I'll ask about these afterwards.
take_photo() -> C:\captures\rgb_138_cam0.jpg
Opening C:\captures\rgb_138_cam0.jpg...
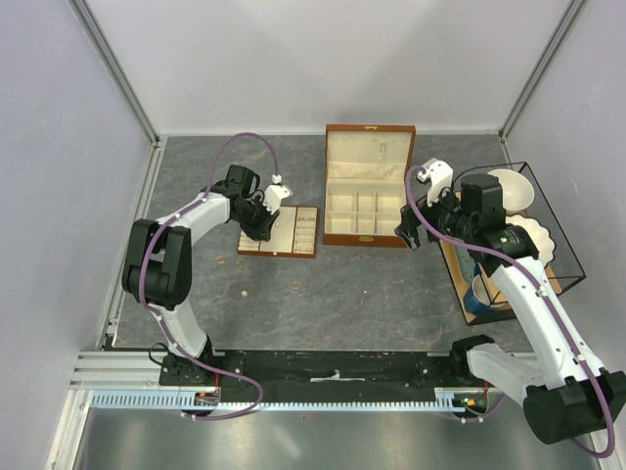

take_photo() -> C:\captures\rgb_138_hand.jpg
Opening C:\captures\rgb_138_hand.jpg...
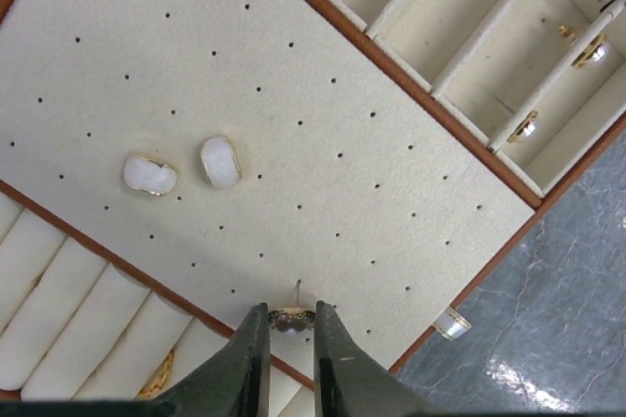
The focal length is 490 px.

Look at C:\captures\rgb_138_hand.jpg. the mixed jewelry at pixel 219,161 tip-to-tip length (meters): 0.014
